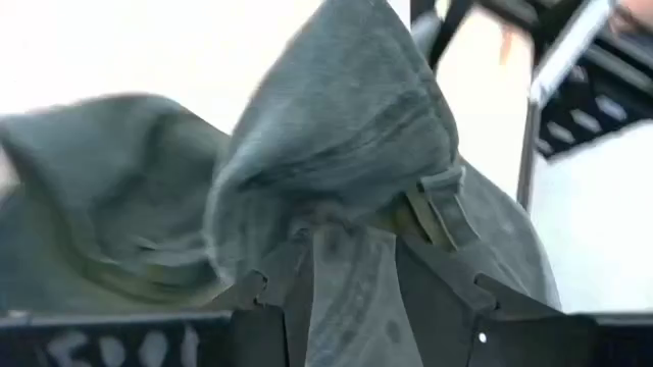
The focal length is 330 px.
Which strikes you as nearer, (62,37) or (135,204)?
(135,204)

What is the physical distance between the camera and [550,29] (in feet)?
1.416

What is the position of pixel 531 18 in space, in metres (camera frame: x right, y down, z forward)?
(0.274, -0.228, 0.444)

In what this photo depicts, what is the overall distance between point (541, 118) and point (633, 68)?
0.127 metres

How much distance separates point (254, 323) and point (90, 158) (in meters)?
0.215

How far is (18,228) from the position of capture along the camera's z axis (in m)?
0.203

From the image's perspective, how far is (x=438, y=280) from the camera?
0.074m

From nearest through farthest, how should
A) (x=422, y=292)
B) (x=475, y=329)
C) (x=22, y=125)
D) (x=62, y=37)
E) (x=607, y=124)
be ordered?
(x=475, y=329)
(x=422, y=292)
(x=22, y=125)
(x=62, y=37)
(x=607, y=124)

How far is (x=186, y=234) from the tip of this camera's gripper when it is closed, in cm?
16.8

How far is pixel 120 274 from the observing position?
222mm

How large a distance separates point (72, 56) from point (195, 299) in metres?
0.226

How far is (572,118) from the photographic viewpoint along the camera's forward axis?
53.2 cm

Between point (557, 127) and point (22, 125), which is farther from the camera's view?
point (557, 127)

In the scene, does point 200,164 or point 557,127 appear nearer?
point 200,164

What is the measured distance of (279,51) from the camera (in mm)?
330

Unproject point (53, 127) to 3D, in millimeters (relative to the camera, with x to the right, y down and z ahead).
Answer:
(-168, -36, 199)

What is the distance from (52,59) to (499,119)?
445mm

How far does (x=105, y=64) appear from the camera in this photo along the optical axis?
0.278 meters

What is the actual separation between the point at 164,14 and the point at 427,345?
1.148 ft

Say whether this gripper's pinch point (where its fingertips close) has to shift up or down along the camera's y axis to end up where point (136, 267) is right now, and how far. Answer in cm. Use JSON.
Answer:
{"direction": "down", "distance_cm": 3.6}

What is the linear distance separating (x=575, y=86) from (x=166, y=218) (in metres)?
0.575

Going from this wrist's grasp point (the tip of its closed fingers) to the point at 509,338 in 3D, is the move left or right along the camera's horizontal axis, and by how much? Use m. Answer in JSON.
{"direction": "right", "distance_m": 0.018}

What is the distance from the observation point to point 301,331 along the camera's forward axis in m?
0.082

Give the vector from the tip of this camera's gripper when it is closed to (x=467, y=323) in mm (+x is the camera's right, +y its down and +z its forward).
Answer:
(17, 7, -46)

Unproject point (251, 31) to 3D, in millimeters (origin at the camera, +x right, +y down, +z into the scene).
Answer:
(-78, -156, 329)

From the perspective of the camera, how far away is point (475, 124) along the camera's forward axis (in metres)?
0.376

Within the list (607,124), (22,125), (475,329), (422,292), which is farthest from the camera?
(607,124)
